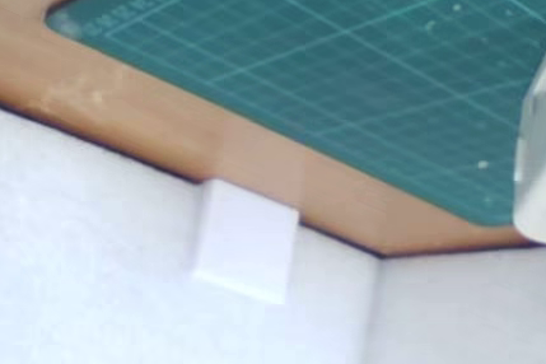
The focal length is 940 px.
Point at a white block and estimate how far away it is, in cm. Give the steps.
Pixel: (246, 222)
Edges: (236, 290), (252, 193)
Size in the image = sqrt((252 - 236)**2 + (290 - 193)**2) = 98 px
Physical size ~ 6.6 cm
Depth = focal length * physical size / size in the image = 940 * 6.6 / 98 = 63.3 cm
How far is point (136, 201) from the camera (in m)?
0.60
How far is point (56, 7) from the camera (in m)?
0.43
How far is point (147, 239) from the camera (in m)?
0.60
